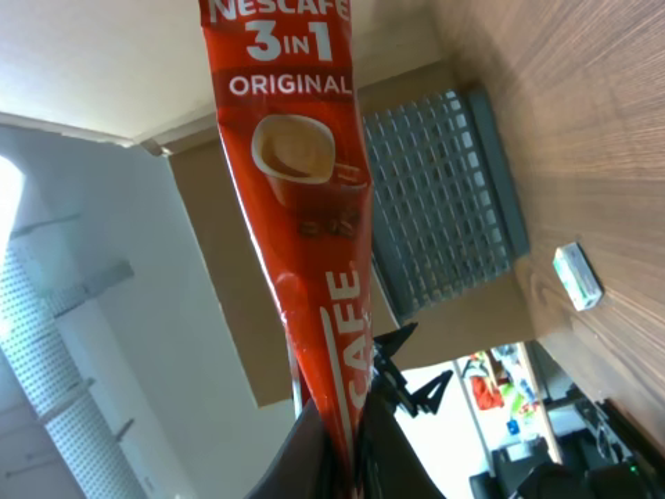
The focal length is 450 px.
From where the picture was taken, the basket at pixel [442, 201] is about 78.1 cm away.
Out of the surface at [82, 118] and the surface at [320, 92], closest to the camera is the surface at [320, 92].
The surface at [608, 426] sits 60.0 cm from the camera.
